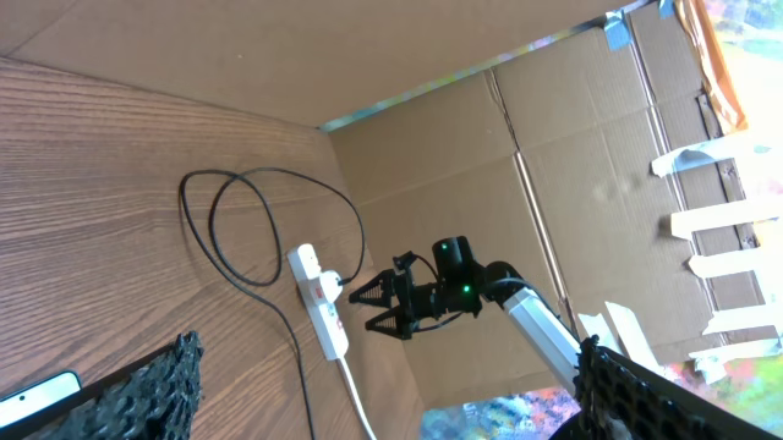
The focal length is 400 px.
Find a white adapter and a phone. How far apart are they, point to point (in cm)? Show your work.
White adapter: pixel (319, 286), depth ≈ 65.9 cm
Phone: pixel (44, 392), depth ≈ 29.1 cm
Gap across the image ≈ 13.8 cm
Depth gap = 65.9 - 29.1 = 36.8 cm
Distance = √(gap across the image² + depth gap²) = √(13.8² + 36.8²) = 39.3 cm
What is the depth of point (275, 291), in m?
0.61
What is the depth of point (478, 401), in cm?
107.3
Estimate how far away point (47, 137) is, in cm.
35.9
